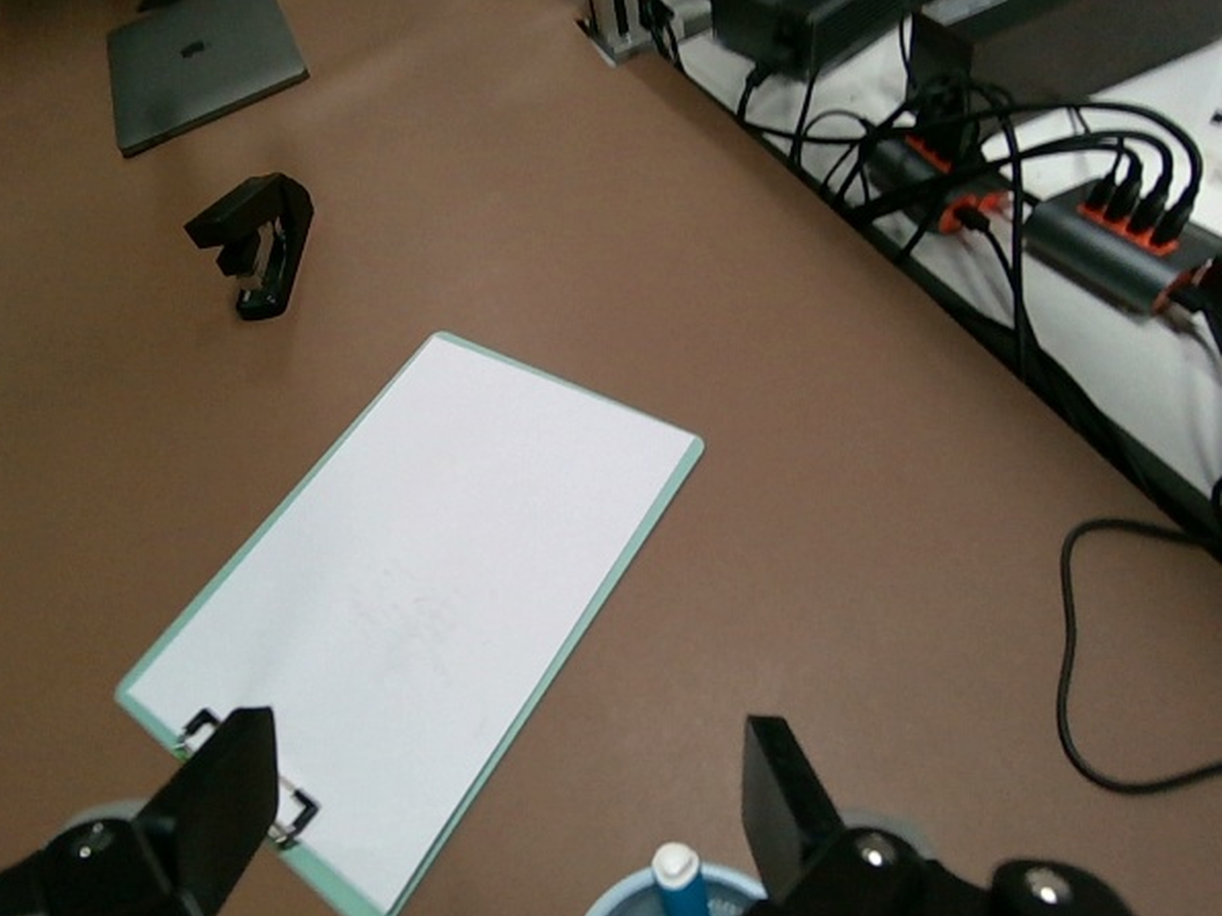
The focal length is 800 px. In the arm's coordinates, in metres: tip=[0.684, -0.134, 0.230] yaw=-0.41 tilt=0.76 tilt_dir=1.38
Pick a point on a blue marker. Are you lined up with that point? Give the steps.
Blue marker: at (676, 869)
Spot straight below the gripper: (652, 878)
Offset right in the picture: about 0.020 m
Offset up in the picture: about -0.012 m
Picture right, in the arm's axes = (cos(yaw), sin(yaw)) = (cos(-0.41), sin(-0.41)) = (0.917, -0.399)
Picture up, in the arm's axes = (-sin(yaw), cos(yaw)) = (0.399, 0.917)
Move = offset right * picture right + offset up * picture up = 0.020 * (0.917, -0.399) + (-0.012) * (0.399, 0.917) = (0.014, -0.019) m
Goal = tip + move = (0.684, -0.134) + (0.014, -0.019) = (0.698, -0.153) m
Length of the move = sqrt(0.014^2 + (-0.019)^2) = 0.024 m
Lined up (within 0.02 m)? 0.024 >= 0.02, so no
